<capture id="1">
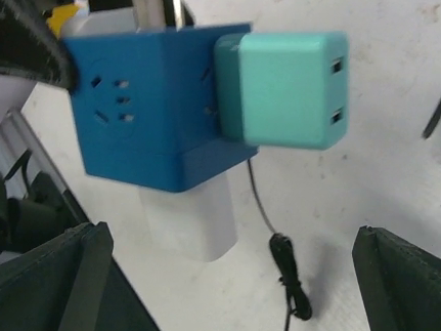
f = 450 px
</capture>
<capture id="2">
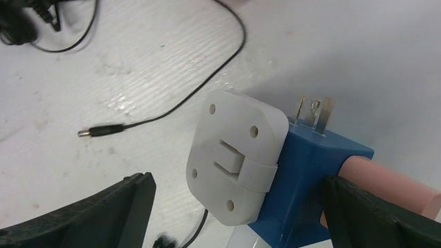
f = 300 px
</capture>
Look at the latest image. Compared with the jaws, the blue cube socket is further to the right in the image.
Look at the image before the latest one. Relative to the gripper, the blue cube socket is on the left.
